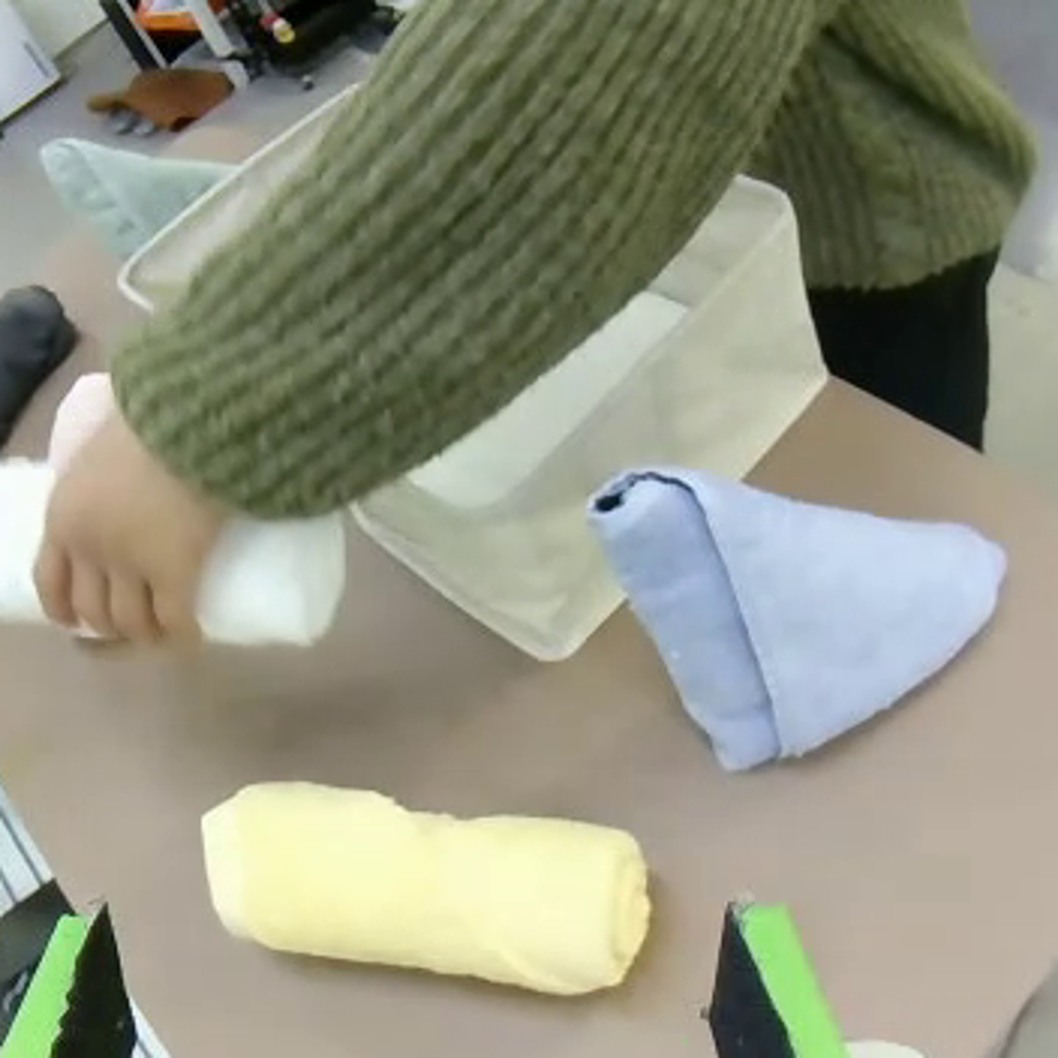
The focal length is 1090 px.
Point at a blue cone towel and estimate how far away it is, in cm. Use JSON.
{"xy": [791, 614], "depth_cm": 48.2}
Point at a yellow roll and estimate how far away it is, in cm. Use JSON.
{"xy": [317, 870], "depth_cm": 54.1}
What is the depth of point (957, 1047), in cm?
44.5
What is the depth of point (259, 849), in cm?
55.4
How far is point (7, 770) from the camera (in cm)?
76.4
